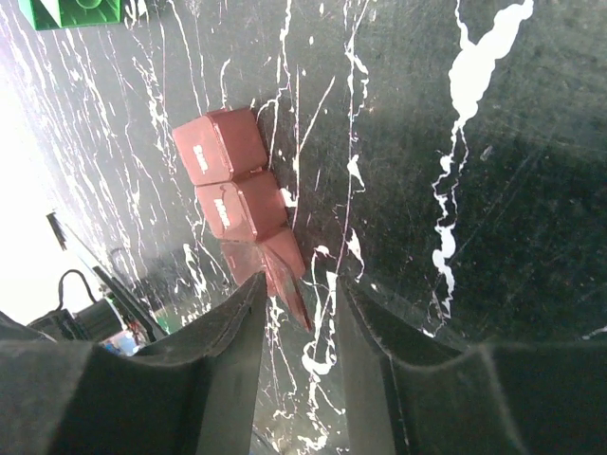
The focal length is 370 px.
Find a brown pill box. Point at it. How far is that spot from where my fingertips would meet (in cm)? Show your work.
Where the fingertips would meet: pixel (300, 280), depth ~ 14.9 cm
Brown pill box: pixel (220, 146), depth ~ 15.0 cm
Forward = object depth - fingertip depth = 15.0 - 14.9 = 0.1 cm
Right of the fingertips ~ -3.2 cm
Down from the fingertips ~ -5.4 cm
Distance = sqrt(forward**2 + right**2 + down**2) = sqrt(0.1**2 + (-3.2)**2 + (-5.4)**2) = 6.3 cm
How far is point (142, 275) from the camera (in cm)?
42.8
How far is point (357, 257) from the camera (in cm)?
15.5
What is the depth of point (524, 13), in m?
0.081
